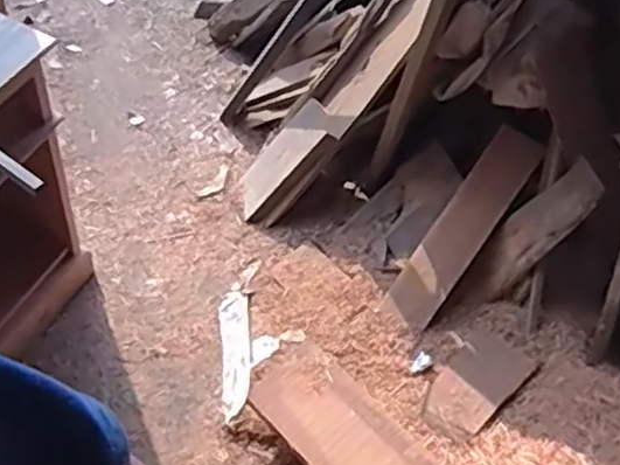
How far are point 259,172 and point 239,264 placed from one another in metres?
0.249

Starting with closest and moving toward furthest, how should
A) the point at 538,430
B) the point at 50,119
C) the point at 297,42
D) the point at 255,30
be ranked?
the point at 50,119
the point at 538,430
the point at 297,42
the point at 255,30

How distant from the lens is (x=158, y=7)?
101.31 inches

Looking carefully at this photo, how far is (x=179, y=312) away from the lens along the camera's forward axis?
70.00 inches

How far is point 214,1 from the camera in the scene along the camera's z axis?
251.3 centimetres

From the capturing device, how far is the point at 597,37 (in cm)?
155.3

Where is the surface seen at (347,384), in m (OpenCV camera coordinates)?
(0.074, 0.306, 1.514)

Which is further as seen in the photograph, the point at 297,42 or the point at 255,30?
the point at 255,30

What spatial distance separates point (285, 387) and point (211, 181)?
0.730m

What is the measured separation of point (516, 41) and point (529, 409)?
778 mm

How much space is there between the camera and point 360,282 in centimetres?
178.6

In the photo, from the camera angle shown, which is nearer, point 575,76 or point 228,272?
point 575,76

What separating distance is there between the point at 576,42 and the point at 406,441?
87.0 centimetres

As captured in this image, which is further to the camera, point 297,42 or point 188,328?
point 297,42

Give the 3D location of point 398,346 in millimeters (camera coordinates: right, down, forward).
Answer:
(202, 259, 1714)

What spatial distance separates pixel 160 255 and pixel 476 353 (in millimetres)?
815

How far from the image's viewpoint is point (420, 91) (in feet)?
5.717

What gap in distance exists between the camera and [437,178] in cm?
180.7

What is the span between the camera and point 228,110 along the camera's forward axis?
84.36 inches

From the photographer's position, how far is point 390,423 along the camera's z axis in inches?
57.73

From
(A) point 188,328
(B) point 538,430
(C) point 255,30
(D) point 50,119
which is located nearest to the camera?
(D) point 50,119

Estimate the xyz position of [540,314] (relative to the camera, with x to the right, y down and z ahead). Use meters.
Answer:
(0.520, 0.184, 1.704)

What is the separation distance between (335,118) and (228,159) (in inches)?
15.45
